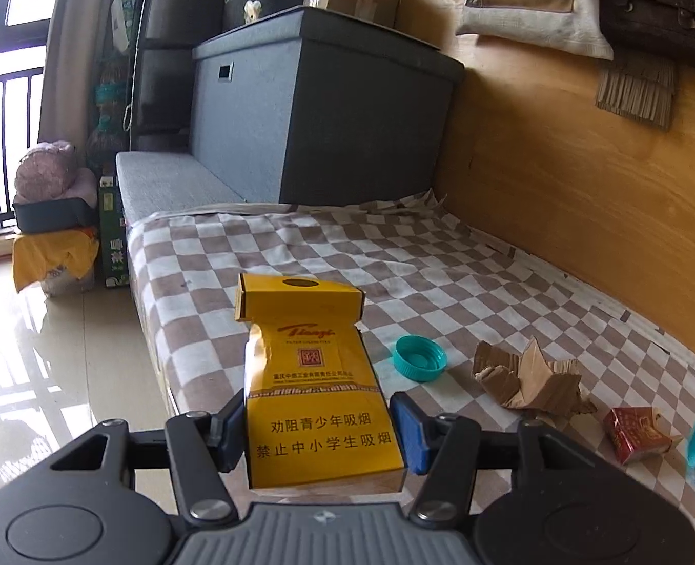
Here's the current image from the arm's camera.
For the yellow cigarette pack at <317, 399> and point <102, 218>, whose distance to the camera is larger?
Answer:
That's point <102, 218>.
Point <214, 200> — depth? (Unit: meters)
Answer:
It's 0.696 meters away.
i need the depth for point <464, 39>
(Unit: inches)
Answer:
26.6 inches, roughly.
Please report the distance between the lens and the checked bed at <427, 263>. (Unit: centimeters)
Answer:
It's roughly 57.3 centimeters from the lens.
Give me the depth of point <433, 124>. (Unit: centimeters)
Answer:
About 72.3 centimeters.
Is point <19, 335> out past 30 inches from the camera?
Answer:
Yes.
